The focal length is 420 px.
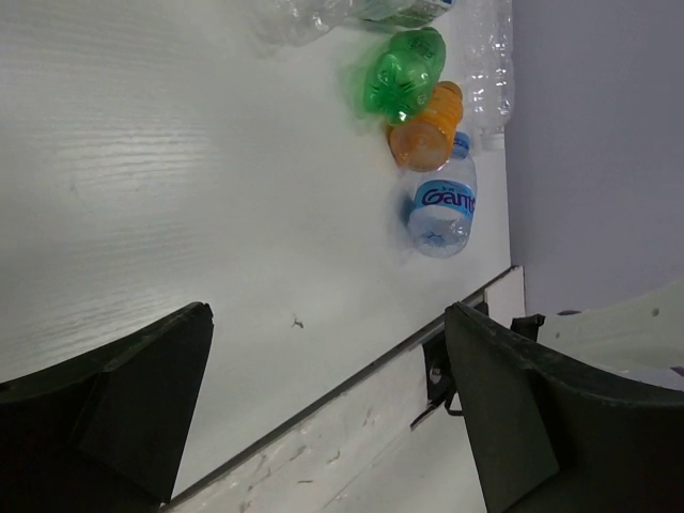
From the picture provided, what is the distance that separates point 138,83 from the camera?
0.23m

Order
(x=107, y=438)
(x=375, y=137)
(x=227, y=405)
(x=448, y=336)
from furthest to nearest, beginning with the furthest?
(x=375, y=137), (x=227, y=405), (x=448, y=336), (x=107, y=438)

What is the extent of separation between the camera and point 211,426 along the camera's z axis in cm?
27.3

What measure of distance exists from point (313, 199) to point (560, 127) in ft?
1.85

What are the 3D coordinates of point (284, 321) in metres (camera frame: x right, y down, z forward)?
(-0.046, 0.045, 0.322)

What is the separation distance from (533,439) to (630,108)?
747mm

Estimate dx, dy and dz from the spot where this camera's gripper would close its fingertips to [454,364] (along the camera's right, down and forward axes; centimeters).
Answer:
(4.2, 1.8, -1.2)

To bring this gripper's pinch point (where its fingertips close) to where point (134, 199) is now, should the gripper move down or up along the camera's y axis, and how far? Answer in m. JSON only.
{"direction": "up", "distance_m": 0.051}

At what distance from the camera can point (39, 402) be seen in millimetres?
67

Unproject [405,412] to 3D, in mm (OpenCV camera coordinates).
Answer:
(68, 167, 467)

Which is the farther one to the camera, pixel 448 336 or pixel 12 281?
pixel 12 281

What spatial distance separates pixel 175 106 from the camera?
247mm

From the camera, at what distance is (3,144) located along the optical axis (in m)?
0.18

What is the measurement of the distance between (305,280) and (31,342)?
0.19 meters

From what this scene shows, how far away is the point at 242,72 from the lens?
0.28m

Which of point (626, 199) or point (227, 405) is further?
point (626, 199)

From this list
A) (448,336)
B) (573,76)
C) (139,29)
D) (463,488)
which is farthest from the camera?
(573,76)

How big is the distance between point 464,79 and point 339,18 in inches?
10.86

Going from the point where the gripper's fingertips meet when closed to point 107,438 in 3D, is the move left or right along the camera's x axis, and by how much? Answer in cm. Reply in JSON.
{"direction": "left", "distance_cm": 4.3}

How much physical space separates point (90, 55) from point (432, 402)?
1.575 ft

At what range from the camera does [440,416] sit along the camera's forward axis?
1.800ft

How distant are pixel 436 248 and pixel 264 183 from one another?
8.05 inches

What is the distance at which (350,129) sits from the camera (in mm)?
378

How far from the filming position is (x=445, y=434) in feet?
1.86

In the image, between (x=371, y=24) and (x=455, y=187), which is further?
(x=455, y=187)

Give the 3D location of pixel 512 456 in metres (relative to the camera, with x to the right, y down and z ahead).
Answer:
(0.037, 0.042, 0.090)

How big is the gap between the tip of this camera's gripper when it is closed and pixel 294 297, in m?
0.18
